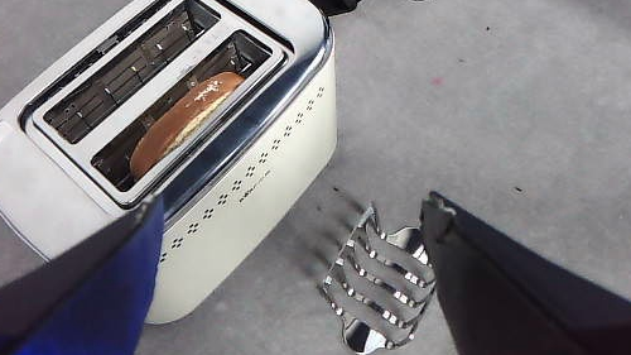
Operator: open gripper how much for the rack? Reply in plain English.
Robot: Close to 0.087 m.
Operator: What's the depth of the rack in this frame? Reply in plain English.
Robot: The camera is 0.486 m from the rack.
